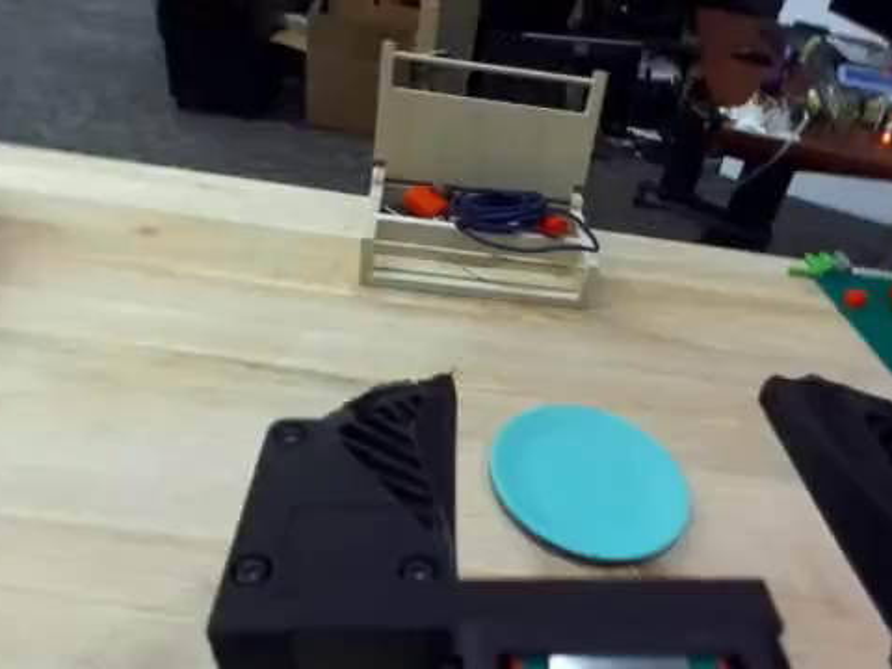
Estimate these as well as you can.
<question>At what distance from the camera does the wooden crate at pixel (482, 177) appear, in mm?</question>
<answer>592 millimetres</answer>
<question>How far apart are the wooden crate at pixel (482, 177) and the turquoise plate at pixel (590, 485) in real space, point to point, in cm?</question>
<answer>30.9 centimetres</answer>
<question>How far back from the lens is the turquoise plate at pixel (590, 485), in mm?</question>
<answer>388 millimetres</answer>
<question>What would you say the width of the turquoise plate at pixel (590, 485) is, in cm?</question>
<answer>11.6 centimetres</answer>
